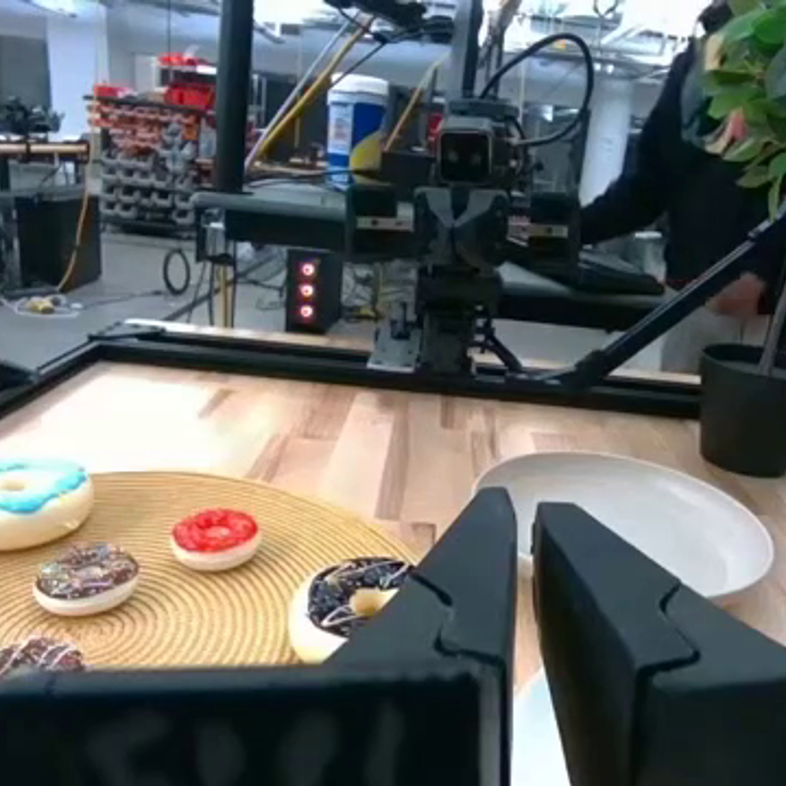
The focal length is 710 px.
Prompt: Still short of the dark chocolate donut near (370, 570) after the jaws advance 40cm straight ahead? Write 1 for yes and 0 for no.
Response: 0

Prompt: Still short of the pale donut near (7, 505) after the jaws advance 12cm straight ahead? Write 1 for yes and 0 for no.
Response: 1

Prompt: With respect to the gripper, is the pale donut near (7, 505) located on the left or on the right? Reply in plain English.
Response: Horizontally, the pale donut near (7, 505) is offset from the gripper to the left.

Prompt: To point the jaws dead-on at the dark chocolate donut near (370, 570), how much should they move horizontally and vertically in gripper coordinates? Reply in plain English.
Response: To line the gripper up with the dark chocolate donut near (370, 570) in its own frame, it should move 0.062m to the left and 0.159m down.

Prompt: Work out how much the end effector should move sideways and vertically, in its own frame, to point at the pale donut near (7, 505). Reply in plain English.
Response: The in-plane displacement from the gripper axis to the pale donut near (7, 505) amounts to 0.287m to the left and 0.148m down.

